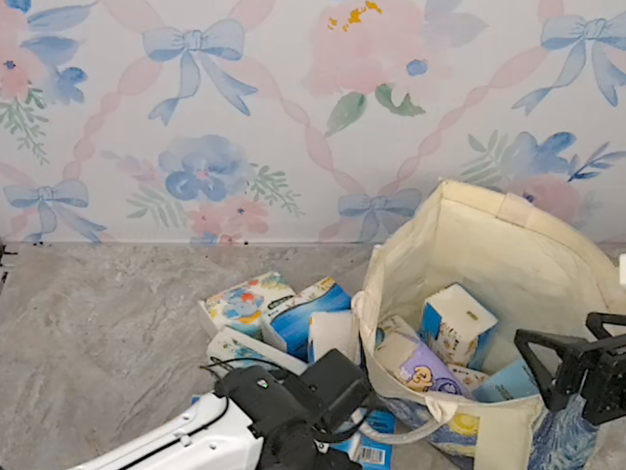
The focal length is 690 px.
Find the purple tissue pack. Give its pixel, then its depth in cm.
(429, 371), 82.2 cm
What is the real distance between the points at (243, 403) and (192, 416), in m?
0.047
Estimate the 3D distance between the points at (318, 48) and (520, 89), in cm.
31.1
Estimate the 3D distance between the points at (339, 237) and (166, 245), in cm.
30.9
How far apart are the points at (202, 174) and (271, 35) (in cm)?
26.5
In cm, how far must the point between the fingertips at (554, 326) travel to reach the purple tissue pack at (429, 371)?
19.6
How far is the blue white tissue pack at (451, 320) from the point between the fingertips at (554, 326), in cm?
32.4
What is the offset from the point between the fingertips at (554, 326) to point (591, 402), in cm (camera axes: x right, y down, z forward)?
-0.3, 6.2, -8.5
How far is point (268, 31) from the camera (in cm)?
97.1
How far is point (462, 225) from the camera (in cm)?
92.7
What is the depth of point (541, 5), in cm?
94.3
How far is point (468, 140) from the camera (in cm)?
111.2
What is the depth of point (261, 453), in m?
0.566
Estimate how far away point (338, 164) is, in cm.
114.6
